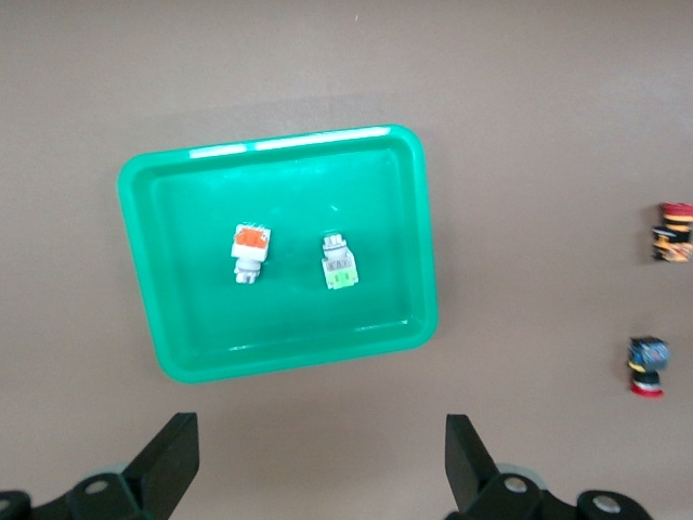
**Question:** What is the depth value of the red-capped orange-black button near (674, 233)? No need to be exact. Answer in a sentence.
**Answer:** The camera is 21 inches from the red-capped orange-black button near (674, 233).

**Question:** For the red-capped black button near (649, 365) and the green-faced button near (337, 261), which is farther from the camera? Answer in a sentence.
**Answer:** The red-capped black button is deeper.

**Question:** Say whether the orange-faced button near (251, 249) is located less than 11 inches from the camera that shot this.
**Answer:** No.

**Question:** does the camera sit more than 9 inches from the tray near (183, 303)
**Answer:** Yes.

**Question:** distance from camera to point (118, 388)? No need to be exact. Answer in a sentence.
**Answer:** That's 20 inches.

